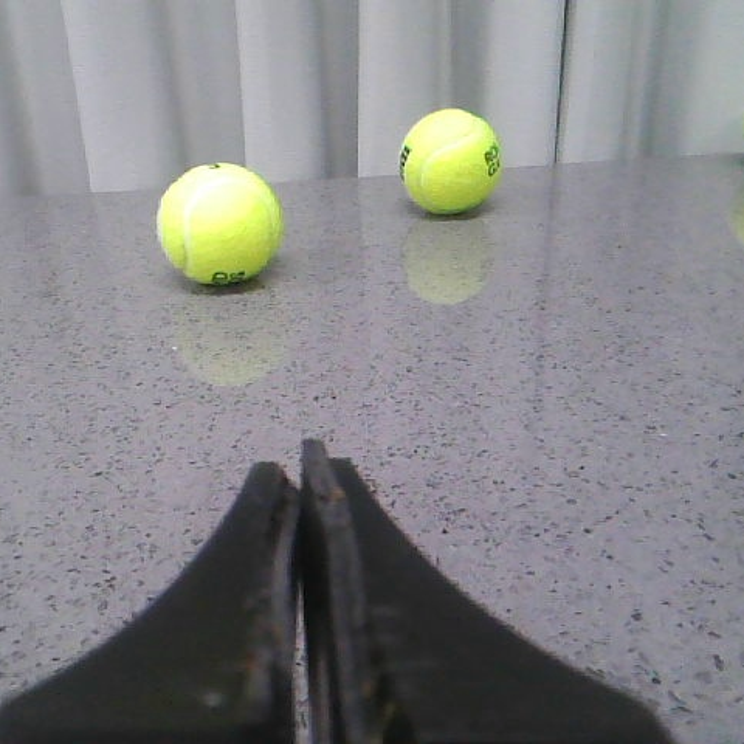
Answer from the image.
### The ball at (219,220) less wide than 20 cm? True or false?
true

